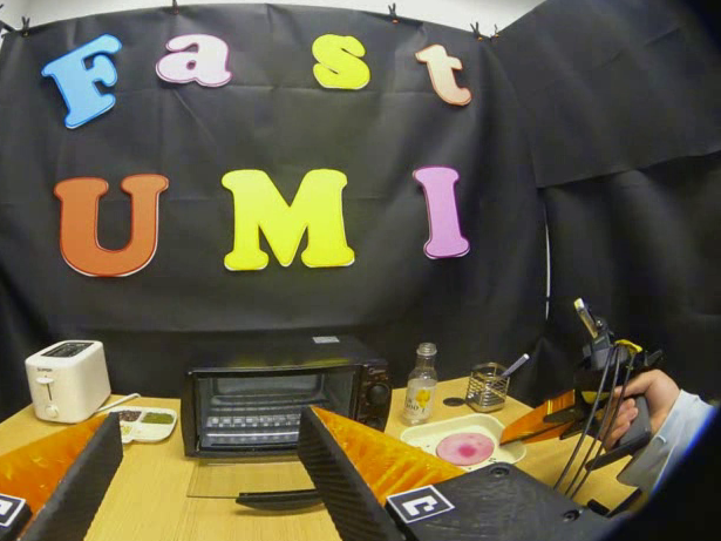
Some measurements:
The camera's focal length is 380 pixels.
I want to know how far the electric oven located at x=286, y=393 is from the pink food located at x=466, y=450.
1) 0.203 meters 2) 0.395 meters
2
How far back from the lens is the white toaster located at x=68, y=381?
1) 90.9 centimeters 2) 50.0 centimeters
2
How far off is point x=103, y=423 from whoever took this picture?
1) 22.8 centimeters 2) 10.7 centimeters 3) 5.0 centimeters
2
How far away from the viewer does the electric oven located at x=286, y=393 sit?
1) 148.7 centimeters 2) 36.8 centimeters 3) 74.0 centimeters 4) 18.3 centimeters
3
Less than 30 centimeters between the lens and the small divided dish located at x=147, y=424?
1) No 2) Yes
1
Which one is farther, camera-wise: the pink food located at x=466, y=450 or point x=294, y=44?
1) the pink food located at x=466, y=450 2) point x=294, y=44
2
